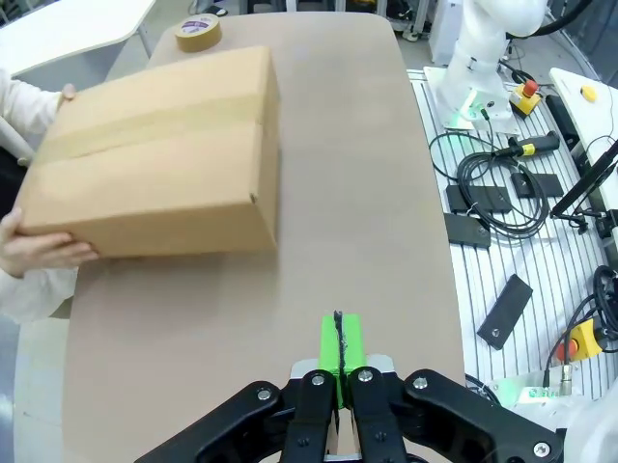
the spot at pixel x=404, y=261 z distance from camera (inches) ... 19.4
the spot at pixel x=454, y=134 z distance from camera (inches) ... 30.9
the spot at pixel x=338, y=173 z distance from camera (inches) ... 22.0
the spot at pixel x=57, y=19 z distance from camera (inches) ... 37.2
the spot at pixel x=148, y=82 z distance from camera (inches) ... 16.3
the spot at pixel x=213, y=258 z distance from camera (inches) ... 19.7
